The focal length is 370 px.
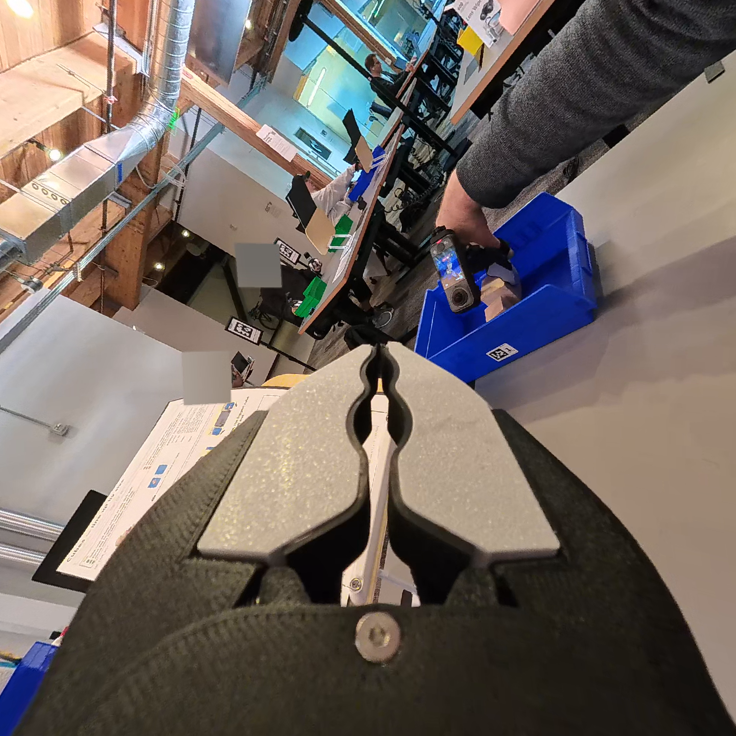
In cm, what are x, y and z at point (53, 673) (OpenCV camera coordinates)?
(-4.1, 4.0, 4.9)

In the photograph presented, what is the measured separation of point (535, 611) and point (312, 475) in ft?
0.15

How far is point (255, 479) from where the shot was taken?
7.6 cm

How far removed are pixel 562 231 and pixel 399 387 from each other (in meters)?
0.62

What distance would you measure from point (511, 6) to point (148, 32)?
3871 mm

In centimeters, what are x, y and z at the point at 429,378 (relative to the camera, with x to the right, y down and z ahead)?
(1.8, 0.3, 10.5)

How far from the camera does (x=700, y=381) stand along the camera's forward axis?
345 millimetres

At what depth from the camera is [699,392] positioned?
0.34 meters

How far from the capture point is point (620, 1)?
1.065ft

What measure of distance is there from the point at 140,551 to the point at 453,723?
5.4cm

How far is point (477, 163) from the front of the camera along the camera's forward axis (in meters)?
0.49

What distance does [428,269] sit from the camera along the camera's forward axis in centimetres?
321.5

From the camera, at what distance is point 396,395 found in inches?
3.91

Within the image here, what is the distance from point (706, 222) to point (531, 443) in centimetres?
52.4

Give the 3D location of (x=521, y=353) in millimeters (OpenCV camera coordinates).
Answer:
(241, -21, 570)

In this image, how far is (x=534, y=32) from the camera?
4.444 feet

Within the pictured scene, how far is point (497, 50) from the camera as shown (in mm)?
1457

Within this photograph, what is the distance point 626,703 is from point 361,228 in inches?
111.36
